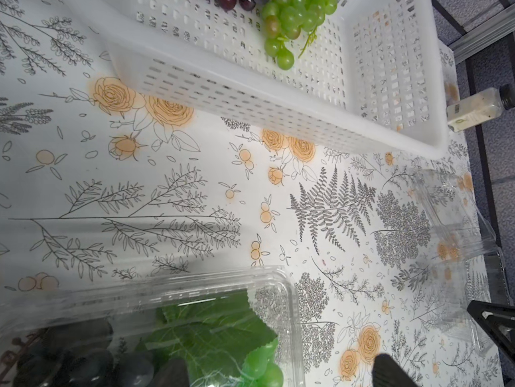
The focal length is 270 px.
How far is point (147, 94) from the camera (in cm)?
21.3
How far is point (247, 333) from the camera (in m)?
0.176
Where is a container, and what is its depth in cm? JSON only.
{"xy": [189, 318], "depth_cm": 17.6}
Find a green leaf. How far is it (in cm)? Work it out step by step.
Pixel: (213, 329)
Opposite edges: (176, 304), (241, 366)
Size in the image = √((241 − 176)² + (366 − 304)²) = 90 px
Actual size ≈ 5.8 cm
Depth = focal length × actual size / size in the image = 270 × 5.8 / 90 = 17.4 cm
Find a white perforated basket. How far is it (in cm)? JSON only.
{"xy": [359, 98], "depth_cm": 36.1}
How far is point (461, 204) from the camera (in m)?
0.541
